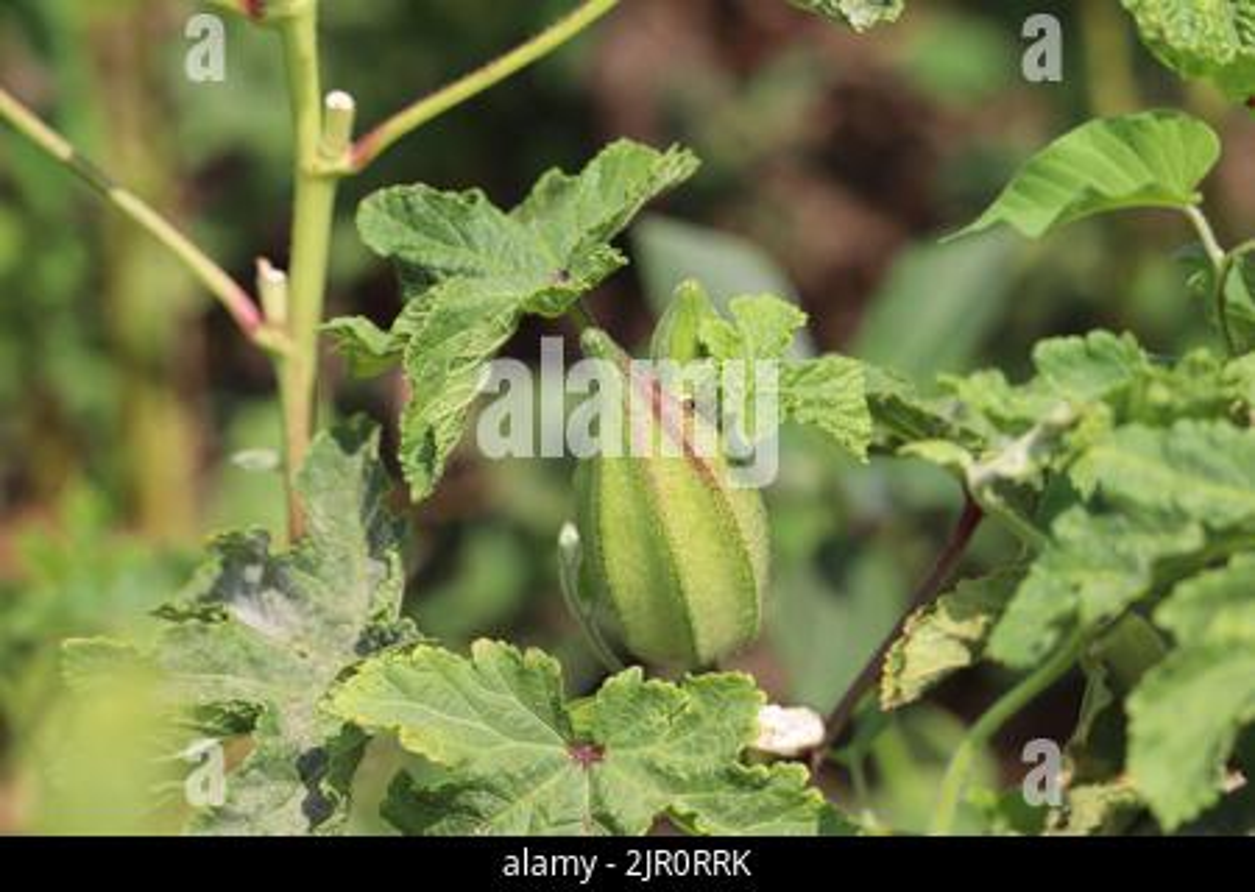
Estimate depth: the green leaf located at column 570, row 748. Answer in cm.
87.6 cm.

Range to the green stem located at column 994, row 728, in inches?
33.7 in.

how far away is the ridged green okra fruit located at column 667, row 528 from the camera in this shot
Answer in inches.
35.6 in.

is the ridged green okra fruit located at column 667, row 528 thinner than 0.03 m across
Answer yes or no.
No.

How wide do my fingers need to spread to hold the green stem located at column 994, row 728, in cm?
0.5 cm.

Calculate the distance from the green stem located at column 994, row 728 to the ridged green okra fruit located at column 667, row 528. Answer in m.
0.100 m.

